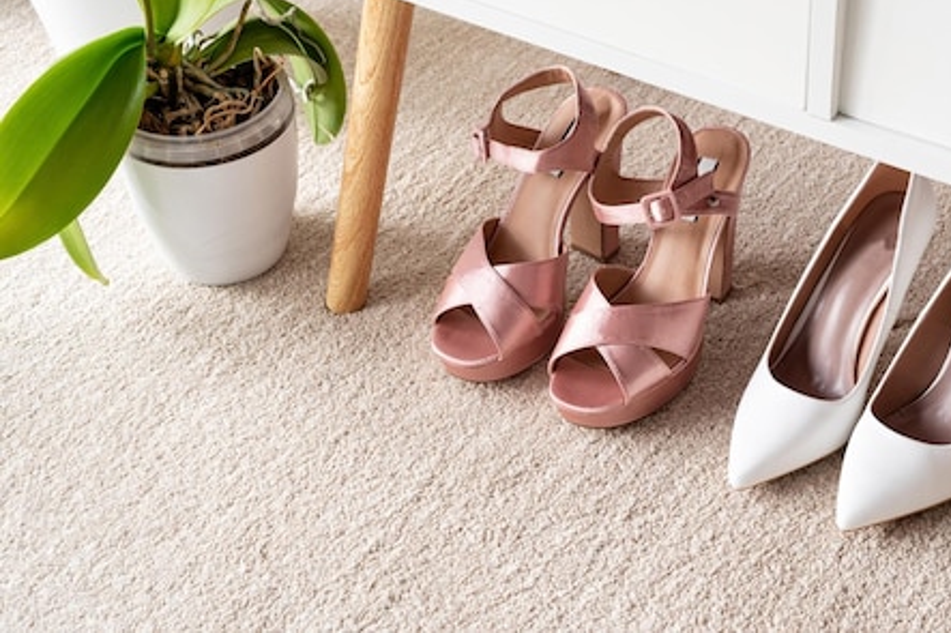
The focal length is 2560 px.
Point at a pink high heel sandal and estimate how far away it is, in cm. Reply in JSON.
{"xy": [666, 286], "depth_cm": 165.0}
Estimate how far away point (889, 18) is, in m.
1.37
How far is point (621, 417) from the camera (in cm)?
159.3
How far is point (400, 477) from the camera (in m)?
1.58
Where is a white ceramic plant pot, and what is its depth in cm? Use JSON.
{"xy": [220, 194], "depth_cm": 166.1}
